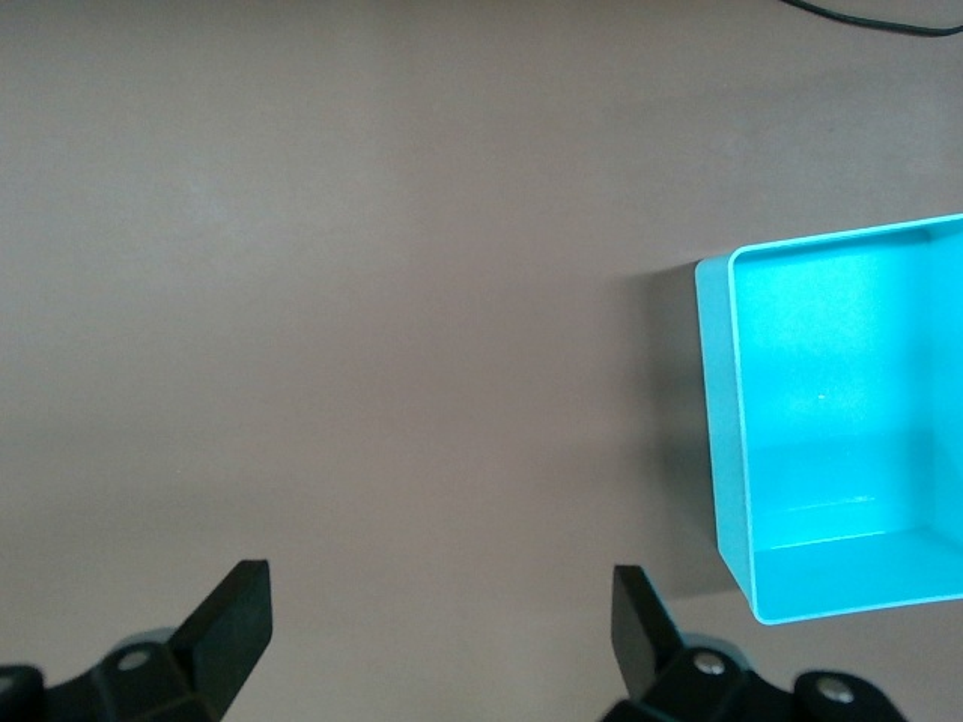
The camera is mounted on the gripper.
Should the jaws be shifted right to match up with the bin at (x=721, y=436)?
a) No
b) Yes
b
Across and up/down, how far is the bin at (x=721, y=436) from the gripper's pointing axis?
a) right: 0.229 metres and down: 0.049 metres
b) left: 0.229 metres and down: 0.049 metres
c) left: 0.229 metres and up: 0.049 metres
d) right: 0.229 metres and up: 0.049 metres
a
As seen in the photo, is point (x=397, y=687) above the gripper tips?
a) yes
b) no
b
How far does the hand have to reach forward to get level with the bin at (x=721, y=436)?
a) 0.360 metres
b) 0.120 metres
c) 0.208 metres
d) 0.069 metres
a
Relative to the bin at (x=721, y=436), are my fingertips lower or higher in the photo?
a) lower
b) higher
a
